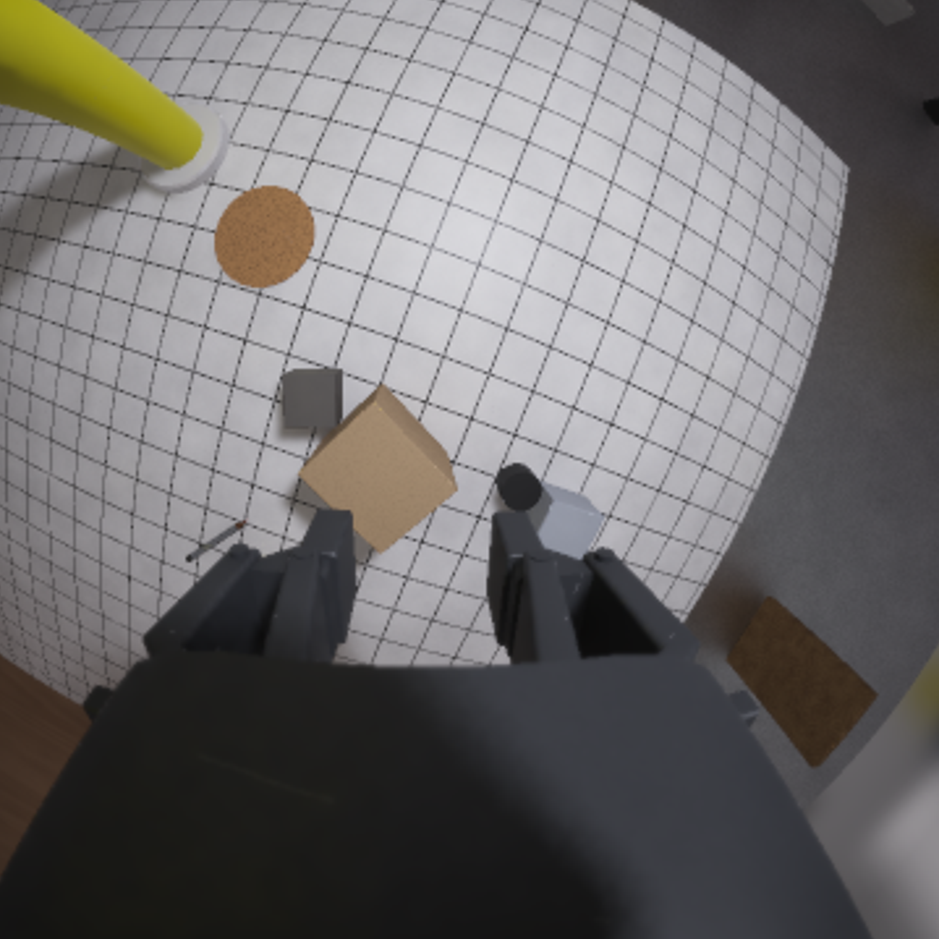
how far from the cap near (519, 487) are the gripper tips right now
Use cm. About 28.1 centimeters.
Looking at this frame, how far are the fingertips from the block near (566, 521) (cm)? About 28.0 centimeters.
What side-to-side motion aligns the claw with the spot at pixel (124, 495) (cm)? Left: 32.0 centimeters.
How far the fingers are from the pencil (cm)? About 36.9 centimeters.
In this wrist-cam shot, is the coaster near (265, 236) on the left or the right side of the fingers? Left.
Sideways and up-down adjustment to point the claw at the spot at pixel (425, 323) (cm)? Right: 0.1 centimeters, then up: 5.5 centimeters.
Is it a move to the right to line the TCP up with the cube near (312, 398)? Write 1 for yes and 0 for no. 0
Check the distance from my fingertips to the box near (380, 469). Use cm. About 18.8 centimeters.
